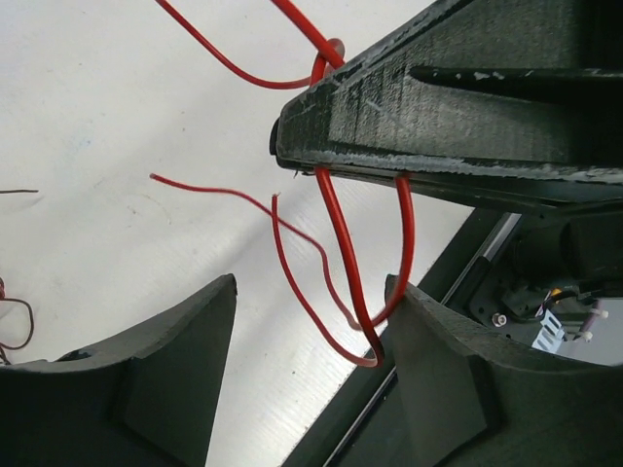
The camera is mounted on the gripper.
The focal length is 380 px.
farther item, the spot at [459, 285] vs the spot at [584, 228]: the spot at [459, 285]
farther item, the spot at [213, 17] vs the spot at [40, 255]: the spot at [213, 17]
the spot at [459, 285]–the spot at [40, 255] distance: 378 millimeters
